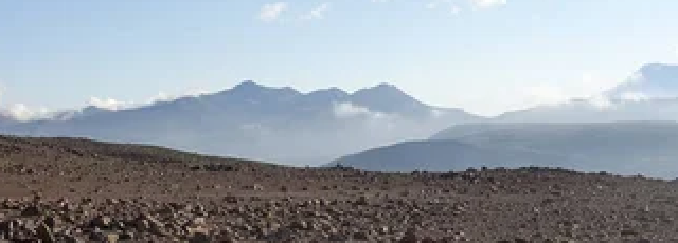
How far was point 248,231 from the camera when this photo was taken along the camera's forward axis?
1758cm

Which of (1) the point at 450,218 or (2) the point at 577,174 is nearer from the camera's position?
(1) the point at 450,218

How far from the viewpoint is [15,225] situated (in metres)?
15.7

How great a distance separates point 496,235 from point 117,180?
13018 mm

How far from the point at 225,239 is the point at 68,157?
73.5 feet

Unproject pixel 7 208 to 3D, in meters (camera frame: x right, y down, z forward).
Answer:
(-5.61, 1.47, 18.57)

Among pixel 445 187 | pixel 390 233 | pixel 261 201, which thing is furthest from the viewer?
pixel 445 187

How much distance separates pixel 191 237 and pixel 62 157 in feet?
73.5

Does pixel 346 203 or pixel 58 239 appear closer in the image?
pixel 58 239

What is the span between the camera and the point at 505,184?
29817 millimetres

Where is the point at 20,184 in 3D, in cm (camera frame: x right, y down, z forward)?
(-742, 147, 2549)

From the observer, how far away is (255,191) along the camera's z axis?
26.2 m

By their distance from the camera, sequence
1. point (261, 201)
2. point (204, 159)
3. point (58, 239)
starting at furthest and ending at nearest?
point (204, 159) > point (261, 201) > point (58, 239)

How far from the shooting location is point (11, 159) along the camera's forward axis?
3514cm

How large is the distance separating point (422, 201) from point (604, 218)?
467cm

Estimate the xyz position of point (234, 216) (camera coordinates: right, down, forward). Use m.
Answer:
(-1.87, 1.71, 19.31)

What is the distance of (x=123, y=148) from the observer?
45.6 meters

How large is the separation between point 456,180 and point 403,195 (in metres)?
5.80

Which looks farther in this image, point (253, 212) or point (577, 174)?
point (577, 174)

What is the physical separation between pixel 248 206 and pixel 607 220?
7080mm

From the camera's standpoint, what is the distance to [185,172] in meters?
32.5

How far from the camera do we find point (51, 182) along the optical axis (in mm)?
26518

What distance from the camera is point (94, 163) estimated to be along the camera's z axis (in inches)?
1369
